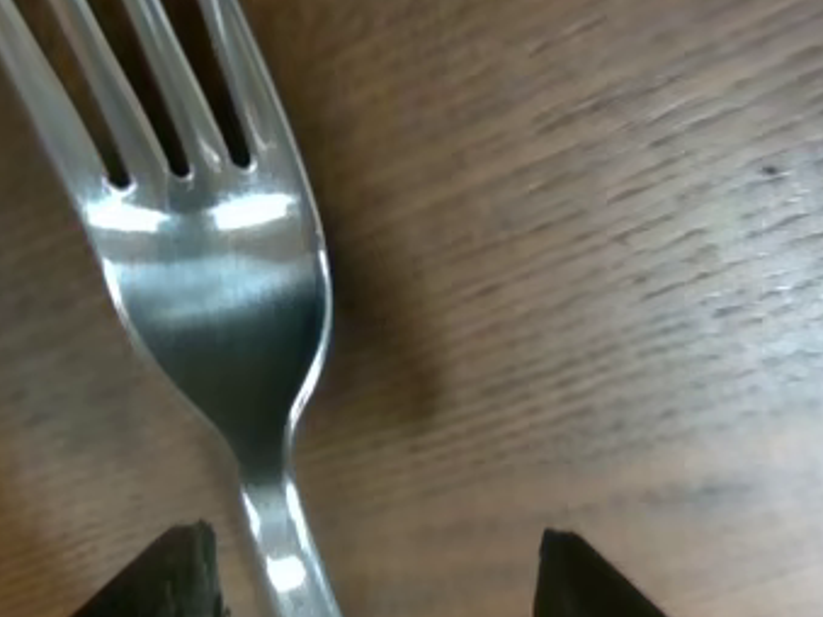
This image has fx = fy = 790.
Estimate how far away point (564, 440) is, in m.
0.117
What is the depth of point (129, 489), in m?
0.117
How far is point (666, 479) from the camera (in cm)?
12.1
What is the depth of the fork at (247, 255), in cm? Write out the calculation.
Actual span ≈ 2.7 cm
Edge pixels: (121, 316), (320, 221)
Span in the image = √((320 - 121)² + (316 - 221)²) = 221 px
Distance = focal length · actual span / span in the image = 790 · 2.7 / 221 = 9.7 cm
